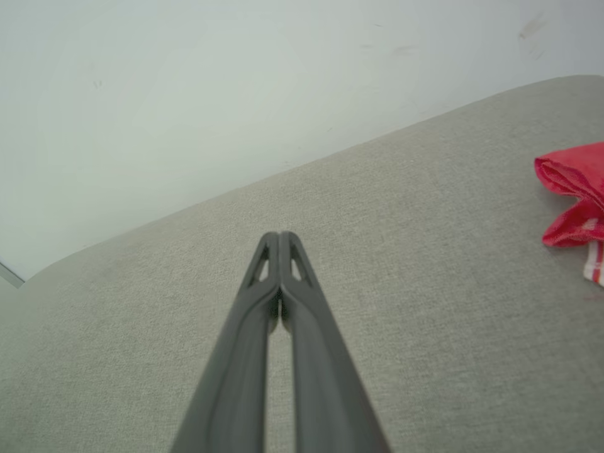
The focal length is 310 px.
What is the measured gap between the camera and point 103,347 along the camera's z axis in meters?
0.31

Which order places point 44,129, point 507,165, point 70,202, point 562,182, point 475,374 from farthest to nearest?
point 70,202, point 44,129, point 507,165, point 562,182, point 475,374

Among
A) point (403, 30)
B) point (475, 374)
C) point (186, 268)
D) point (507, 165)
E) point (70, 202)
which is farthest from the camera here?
point (70, 202)

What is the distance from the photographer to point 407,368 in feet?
0.65

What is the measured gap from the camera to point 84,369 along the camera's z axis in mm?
296

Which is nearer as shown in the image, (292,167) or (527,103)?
(527,103)

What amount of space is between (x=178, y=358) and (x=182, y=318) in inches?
1.81

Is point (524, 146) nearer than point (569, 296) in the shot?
No

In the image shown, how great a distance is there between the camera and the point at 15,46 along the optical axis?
524 mm

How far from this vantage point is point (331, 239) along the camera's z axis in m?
0.30

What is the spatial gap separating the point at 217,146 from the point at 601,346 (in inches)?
24.74

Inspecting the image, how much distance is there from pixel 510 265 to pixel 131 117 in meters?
0.68

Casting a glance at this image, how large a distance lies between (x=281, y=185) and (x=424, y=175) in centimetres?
19.9

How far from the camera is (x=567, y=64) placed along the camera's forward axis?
0.55 m

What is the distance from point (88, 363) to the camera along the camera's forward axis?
30.1 centimetres

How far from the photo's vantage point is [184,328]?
288 millimetres

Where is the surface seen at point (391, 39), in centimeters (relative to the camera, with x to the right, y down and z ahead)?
(15.3, -32.3, 53.2)

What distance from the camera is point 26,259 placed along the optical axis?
862mm

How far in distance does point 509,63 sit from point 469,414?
1.992 feet

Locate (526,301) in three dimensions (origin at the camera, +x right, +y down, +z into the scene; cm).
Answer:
(14.2, 4.7, 20.2)

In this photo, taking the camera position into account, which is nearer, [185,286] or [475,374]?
[475,374]

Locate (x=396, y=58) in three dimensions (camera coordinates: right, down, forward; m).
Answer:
(0.167, -0.297, 0.549)

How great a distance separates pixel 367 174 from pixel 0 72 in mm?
759
